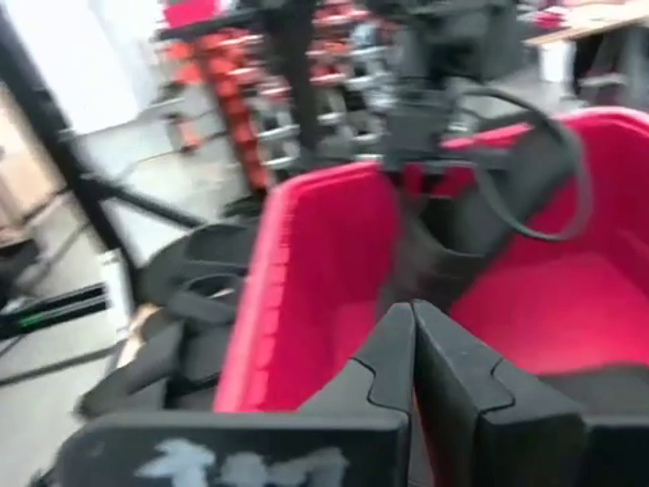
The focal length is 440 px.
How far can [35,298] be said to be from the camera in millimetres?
889

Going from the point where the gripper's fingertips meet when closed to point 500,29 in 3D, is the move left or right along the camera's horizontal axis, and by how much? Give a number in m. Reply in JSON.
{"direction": "right", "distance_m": 0.121}

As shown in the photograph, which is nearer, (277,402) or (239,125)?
(277,402)

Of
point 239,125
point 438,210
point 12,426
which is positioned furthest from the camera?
point 239,125

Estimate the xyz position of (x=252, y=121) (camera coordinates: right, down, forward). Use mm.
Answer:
(-431, -741, 2715)

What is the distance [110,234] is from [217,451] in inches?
32.22

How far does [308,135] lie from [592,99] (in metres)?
3.066

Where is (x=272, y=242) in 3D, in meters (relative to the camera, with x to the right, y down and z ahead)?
(-0.049, -0.001, 0.429)

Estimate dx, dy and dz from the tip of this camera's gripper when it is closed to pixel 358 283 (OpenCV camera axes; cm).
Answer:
(2.7, 3.5, 49.2)

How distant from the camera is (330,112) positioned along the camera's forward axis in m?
2.468

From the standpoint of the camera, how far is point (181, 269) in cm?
73.5

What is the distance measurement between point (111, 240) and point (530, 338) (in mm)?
675

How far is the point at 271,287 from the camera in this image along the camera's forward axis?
37.4 centimetres

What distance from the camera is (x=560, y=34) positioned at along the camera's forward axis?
2.396 m

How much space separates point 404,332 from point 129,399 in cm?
53.6

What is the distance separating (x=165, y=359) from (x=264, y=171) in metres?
2.595

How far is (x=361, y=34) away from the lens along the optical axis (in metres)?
2.197

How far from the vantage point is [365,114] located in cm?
245.6

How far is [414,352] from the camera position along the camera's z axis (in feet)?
0.280

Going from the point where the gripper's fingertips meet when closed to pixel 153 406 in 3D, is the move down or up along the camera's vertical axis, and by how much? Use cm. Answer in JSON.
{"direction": "down", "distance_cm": 15.6}

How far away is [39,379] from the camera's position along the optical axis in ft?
7.635

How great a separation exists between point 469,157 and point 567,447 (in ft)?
1.272

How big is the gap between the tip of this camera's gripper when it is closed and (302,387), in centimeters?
29.8

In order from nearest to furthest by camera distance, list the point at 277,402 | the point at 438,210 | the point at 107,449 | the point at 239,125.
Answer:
the point at 107,449
the point at 277,402
the point at 438,210
the point at 239,125

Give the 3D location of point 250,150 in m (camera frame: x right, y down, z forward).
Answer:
(-0.479, -0.612, 2.967)

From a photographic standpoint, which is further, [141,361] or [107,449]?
[141,361]

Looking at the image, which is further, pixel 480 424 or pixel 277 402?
pixel 277 402
